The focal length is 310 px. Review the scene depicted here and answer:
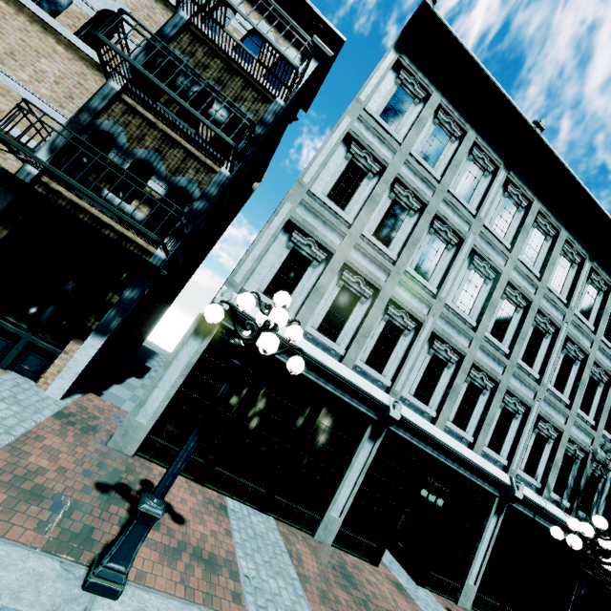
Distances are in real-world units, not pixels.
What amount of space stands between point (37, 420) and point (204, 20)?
9.50m

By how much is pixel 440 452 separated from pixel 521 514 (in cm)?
412

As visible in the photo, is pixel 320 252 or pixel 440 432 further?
pixel 440 432

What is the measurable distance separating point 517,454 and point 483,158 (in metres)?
9.39

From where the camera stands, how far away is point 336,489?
24.4 feet

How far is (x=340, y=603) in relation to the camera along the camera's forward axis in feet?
17.5

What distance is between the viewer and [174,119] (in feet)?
24.5

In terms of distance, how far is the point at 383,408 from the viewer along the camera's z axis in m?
7.70

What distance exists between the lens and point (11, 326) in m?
6.35

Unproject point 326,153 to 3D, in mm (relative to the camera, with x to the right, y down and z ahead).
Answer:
(520, -3857, 7738)

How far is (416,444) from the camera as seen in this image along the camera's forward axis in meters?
8.18

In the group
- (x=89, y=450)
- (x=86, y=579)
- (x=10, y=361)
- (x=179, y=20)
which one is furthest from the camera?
(x=179, y=20)

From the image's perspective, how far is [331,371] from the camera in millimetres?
7223

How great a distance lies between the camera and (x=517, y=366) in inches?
390

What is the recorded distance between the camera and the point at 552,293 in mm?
10719

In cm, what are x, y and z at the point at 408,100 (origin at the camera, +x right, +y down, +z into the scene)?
(302, -602, 898)

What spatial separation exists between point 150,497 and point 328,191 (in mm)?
7161

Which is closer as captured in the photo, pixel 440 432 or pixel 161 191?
pixel 161 191

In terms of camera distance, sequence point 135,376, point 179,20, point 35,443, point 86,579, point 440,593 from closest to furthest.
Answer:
point 86,579
point 35,443
point 179,20
point 440,593
point 135,376

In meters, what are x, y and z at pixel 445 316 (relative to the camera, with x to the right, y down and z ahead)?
(4.03, 0.32, 8.80)

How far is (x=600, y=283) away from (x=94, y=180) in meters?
16.7

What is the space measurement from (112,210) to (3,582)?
5.32 metres
